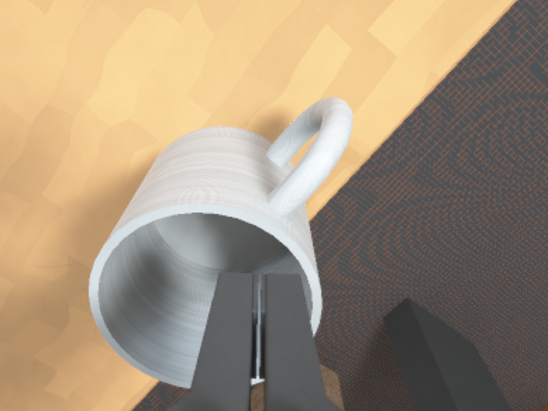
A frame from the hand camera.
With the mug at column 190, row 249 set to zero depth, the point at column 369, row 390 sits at 1.36 meters.
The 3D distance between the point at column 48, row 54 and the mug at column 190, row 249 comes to 0.11 meters.
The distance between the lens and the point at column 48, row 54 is 0.19 meters.
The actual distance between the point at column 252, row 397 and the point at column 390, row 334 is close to 0.53 meters.
